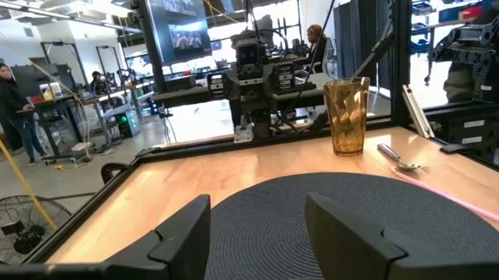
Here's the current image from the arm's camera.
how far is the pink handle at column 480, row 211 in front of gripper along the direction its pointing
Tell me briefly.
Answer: Looks like 213 millimetres.
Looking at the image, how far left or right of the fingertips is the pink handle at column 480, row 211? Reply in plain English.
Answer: 317 millimetres to the right to line up with the pink handle at column 480, row 211.
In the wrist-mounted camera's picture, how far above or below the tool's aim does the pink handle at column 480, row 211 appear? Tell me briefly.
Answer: 136 millimetres down in the tool frame.
